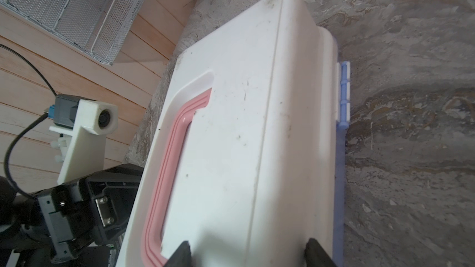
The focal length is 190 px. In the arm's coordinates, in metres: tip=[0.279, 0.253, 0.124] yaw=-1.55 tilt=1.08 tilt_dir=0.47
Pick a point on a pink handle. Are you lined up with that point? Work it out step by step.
Pink handle: at (155, 261)
Where the gripper would land if lowered straight down: (242, 251)
Offset right in the picture ≈ -0.068 m
Offset up in the picture ≈ -0.006 m
Picture right, in the arm's axes = (cos(yaw), sin(yaw)) = (cos(-1.55), sin(-1.55)) = (0.021, -1.000)
Picture up, in the arm's axes = (-sin(yaw), cos(yaw)) = (1.000, 0.021)
Move = offset right * picture right + offset up * picture up = -0.068 * (0.021, -1.000) + (-0.006) * (1.000, 0.021) = (-0.007, 0.068) m
Target = tip + move = (0.279, 0.253) + (-0.007, 0.068) = (0.272, 0.321) m
Distance to move = sqrt((-0.007)^2 + 0.068^2) = 0.068 m
Lined up (within 0.02 m)? 0.068 >= 0.02, so no
